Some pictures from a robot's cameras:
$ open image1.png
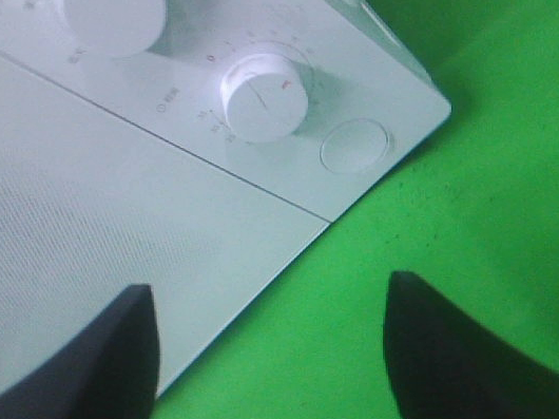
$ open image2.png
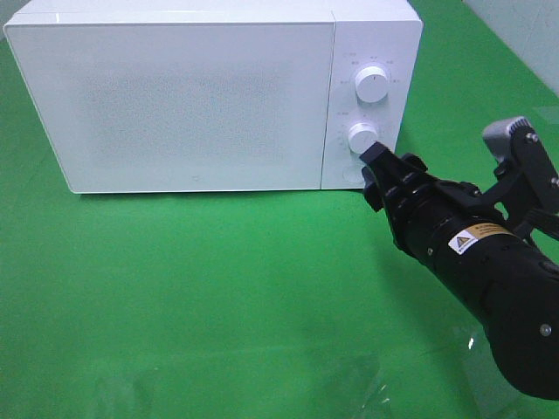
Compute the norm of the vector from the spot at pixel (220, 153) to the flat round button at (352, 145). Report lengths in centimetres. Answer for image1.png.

about 6.5 centimeters

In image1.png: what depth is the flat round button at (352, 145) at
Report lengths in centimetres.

about 26.1 centimeters

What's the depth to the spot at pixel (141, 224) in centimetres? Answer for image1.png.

about 27.3 centimeters

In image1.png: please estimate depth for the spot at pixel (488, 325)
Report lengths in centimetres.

about 22.2 centimeters

